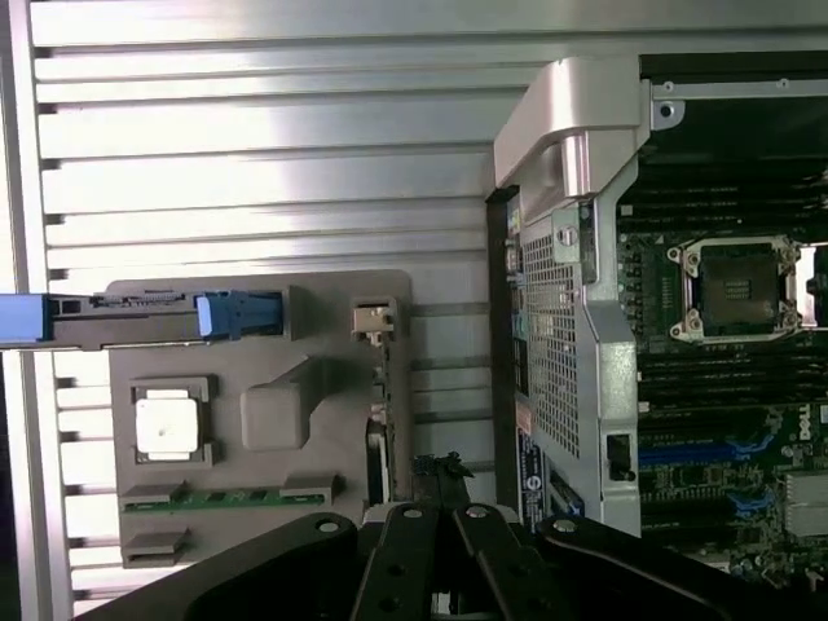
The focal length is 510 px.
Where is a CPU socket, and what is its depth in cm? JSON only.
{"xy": [738, 278], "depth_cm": 36.2}
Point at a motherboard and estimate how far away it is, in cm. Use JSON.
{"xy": [722, 255], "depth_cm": 36.1}
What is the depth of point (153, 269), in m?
0.37
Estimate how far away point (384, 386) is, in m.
0.29
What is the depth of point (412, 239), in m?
0.38
